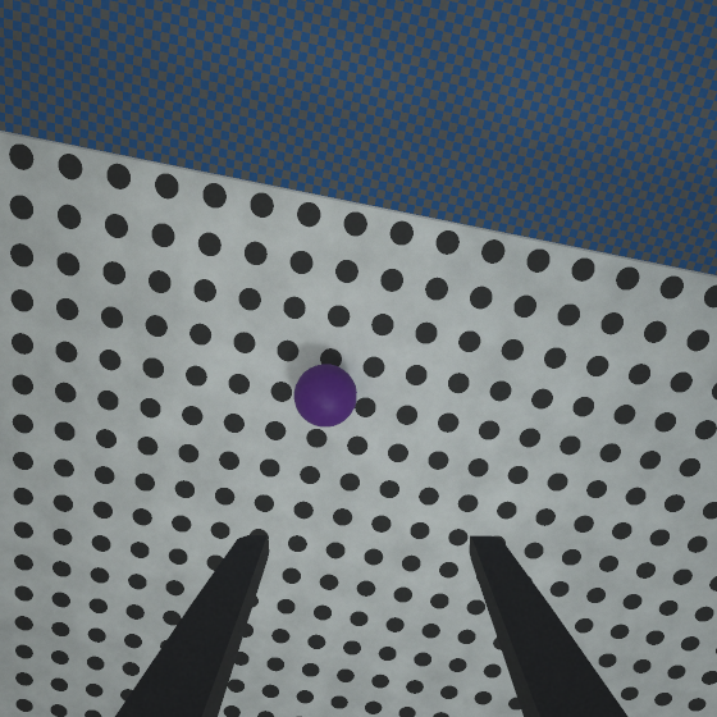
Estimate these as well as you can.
Estimate depth: the spot at x=202, y=364. [millimeters] A rough figure will do. Number only.
397
Lateral offset, tool tip to the ball? [millimeters] A rough figure will do. Number only. Positive means right.
-34
Is the spot at x=202, y=364 located on the left relative to the gripper in this image? Write 1 for yes and 0 for no.
1
Am I to the right of the spot at x=467, y=320, meaning I should slide left? Write 1 for yes and 0 for no.
0
Quick one: is the spot at x=94, y=354 leftward of the tool tip? Write 1 for yes and 0 for no.
1
Ignoring left-right and up-down, how far ahead of the fingers along the gripper's pointing direction is the ball? [millimeters] A rough figure will do. Number only.
251
